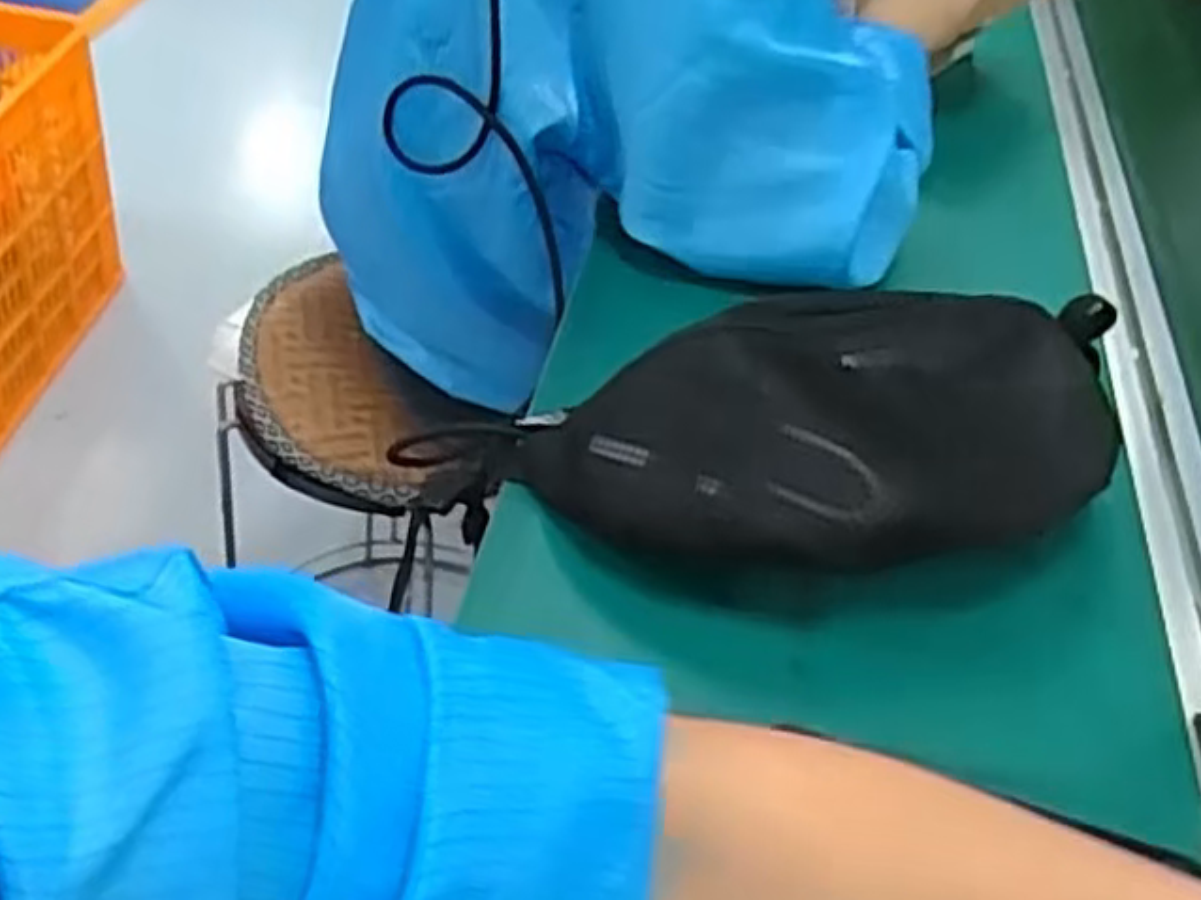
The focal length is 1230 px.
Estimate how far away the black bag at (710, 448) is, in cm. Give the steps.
Edge pixels: (389, 448), (1119, 448)
Actual size: about 33.6 cm
Apparent size = 1119 - 389 = 730 px
Distance = focal length * actual size / apparent size = 1230 * 33.6 / 730 = 56.6 cm
